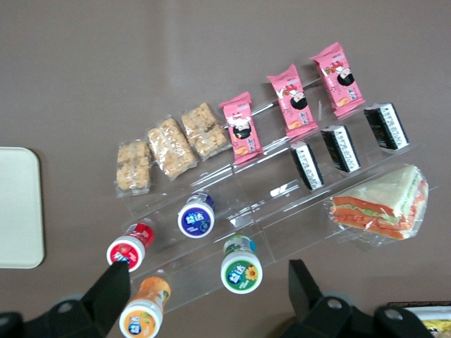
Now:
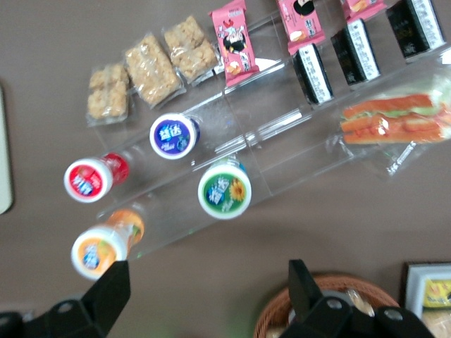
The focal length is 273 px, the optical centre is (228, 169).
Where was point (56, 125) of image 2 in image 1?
[85, 190]
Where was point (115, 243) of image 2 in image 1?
[154, 313]
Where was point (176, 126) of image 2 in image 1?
[199, 213]
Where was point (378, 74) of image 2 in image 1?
[358, 167]
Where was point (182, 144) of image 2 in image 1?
[204, 227]
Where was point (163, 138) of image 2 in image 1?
[188, 222]
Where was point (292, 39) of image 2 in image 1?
[289, 127]
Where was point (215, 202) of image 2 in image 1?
[235, 281]
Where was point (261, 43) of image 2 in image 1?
[263, 122]
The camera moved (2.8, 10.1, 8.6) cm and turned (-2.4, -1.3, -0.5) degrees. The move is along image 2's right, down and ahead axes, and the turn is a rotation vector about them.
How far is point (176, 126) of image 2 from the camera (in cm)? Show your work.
Same point in image 1: (199, 213)
Lens distortion: small
Corrected for the turn = (199, 213) rotated by (2.4, 1.3, 0.5) degrees = (205, 201)
Shift in y = 201 - 126 = 75 px
Pixels from centre = 201 - 169 = 32 px
Depth = (focal length * move down - pixels from centre * move ahead) / shift = (273 * 10.1 - 32 * 8.6) / 75 = (2757.3 - 275.2) / 75 = 2482.1 / 75 = 33.1 cm
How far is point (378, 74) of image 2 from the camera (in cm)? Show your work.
Same point in image 1: (358, 167)
Lens distortion: small
Corrected for the turn = (358, 167) rotated by (2.4, 1.3, 0.5) degrees = (366, 157)
Shift in y = 157 - 74 = 83 px
Pixels from centre = 157 - 169 = -12 px
Depth = (focal length * move down - pixels from centre * move ahead) / shift = (273 * 10.1 - (-12) * 8.6) / 83 = (2757.3 - (-103.2)) / 83 = 2860.5 / 83 = 34.5 cm
